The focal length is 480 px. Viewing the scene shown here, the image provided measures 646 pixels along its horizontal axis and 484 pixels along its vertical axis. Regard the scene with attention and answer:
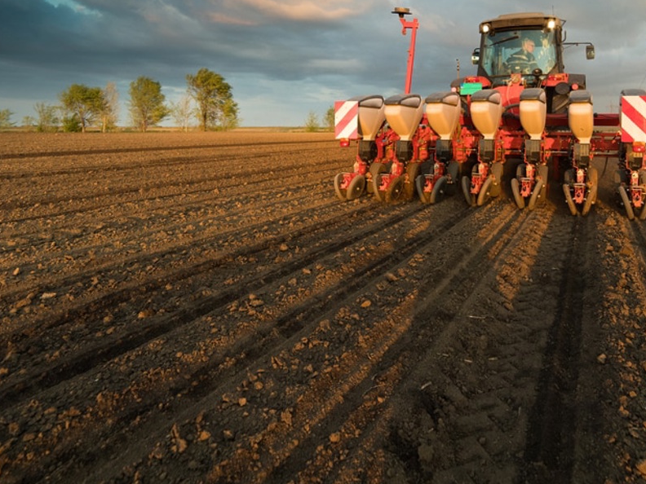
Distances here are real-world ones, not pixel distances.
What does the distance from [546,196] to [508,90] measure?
2.46 m

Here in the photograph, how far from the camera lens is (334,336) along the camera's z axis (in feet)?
9.82

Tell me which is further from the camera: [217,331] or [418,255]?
[418,255]

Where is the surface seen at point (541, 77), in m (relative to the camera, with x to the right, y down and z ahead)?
(4.20, -3.16, 9.20)

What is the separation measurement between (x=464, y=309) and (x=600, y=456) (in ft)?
5.06

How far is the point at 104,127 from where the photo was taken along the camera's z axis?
5803 cm

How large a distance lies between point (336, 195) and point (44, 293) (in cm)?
540

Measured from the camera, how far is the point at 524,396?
93.7 inches

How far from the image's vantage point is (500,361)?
2736mm

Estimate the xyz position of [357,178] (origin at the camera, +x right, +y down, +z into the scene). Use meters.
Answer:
(0.59, -1.07, 8.13)

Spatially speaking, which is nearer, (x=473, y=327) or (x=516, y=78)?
(x=473, y=327)

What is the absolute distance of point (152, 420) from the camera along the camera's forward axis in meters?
2.19

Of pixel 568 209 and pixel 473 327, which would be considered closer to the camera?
pixel 473 327

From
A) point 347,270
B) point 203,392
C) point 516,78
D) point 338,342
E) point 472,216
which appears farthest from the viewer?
point 516,78

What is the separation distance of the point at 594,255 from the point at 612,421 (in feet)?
10.1

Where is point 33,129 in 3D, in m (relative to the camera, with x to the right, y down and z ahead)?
(-27.49, -10.70, 46.53)

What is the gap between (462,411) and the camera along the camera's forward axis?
227 centimetres

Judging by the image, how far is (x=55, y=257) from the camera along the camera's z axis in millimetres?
4597

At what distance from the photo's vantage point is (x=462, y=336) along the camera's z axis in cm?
301

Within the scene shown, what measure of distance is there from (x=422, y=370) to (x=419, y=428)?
0.51 m

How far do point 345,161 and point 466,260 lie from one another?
11.2 meters

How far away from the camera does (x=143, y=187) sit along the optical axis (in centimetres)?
897

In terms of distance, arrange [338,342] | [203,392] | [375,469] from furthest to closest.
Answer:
[338,342], [203,392], [375,469]
